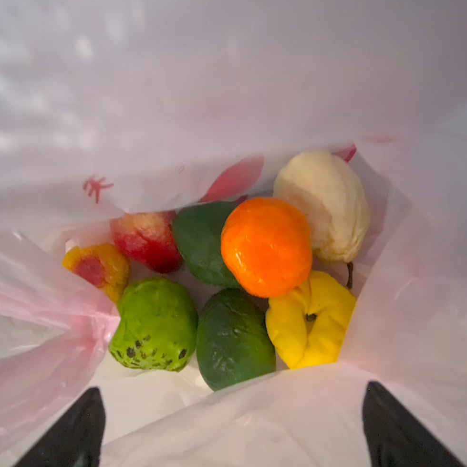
To bring the cream-white fruit at (317,183) to the horizontal middle of the image, push it to the left.
Sideways direction for the orange fruit at (266,253) to reach alignment with the gripper, in image terms: left.
